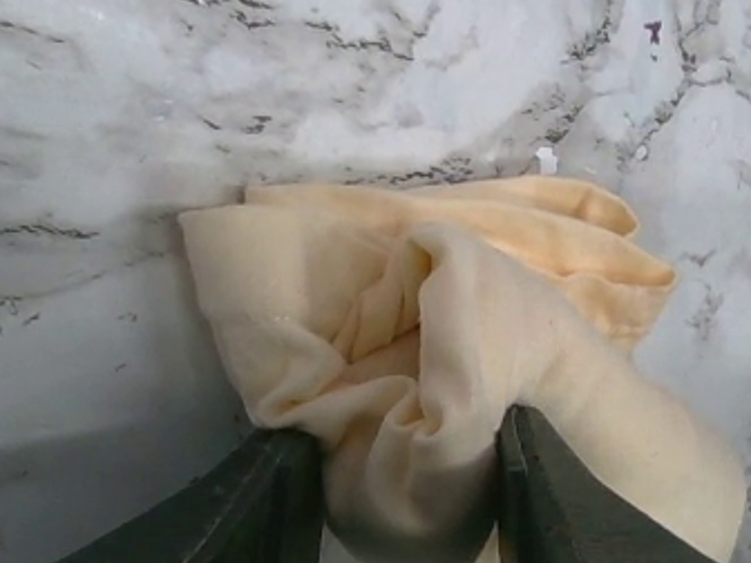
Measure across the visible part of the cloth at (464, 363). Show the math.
Actual span ≈ 6.8 cm
Edge pixels: (450, 186), (479, 552)
Apparent span = √((479 - 450)² + (552 - 186)²) = 367 px
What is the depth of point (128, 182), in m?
0.127
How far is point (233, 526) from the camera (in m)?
0.091
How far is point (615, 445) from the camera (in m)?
0.153
